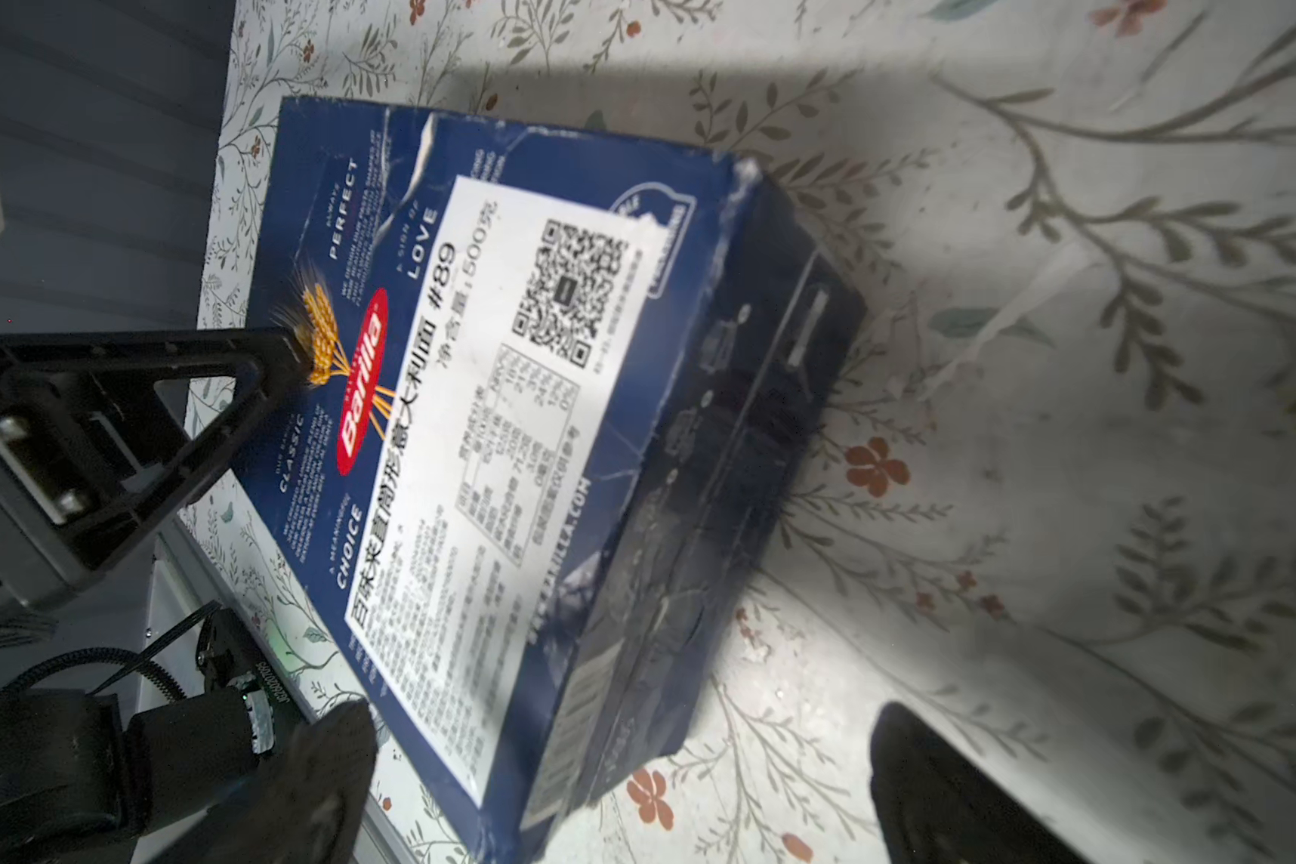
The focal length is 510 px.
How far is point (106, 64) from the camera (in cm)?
40.7
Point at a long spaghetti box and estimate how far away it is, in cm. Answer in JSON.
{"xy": [575, 316], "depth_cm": 9.2}
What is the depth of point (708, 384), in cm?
8.6
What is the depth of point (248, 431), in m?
0.160
